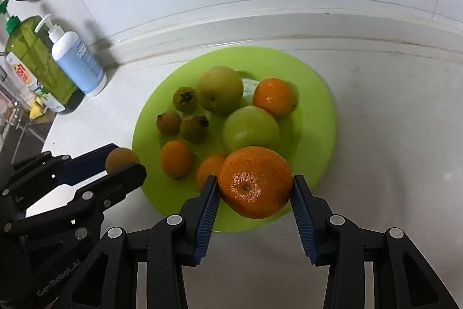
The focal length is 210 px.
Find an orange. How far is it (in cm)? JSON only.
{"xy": [254, 176], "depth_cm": 10.1}
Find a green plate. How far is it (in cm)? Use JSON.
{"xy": [309, 130], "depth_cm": 19.0}
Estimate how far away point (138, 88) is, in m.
0.29
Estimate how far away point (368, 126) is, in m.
0.20
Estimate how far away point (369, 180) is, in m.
0.17
